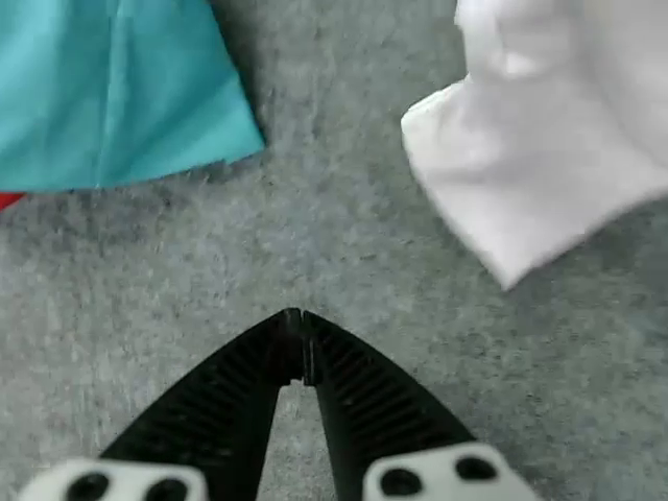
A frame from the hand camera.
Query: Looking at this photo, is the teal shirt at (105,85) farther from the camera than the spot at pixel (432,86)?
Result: No.
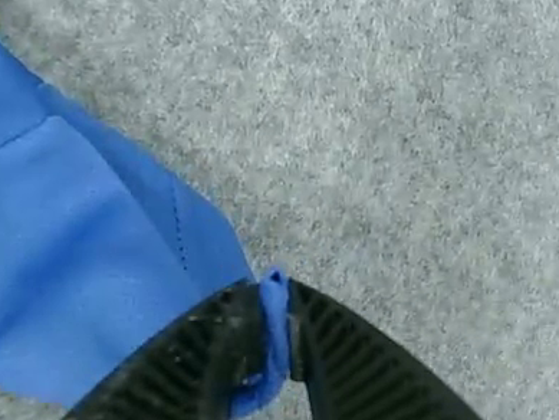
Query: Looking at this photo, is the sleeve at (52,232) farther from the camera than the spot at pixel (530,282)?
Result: No.
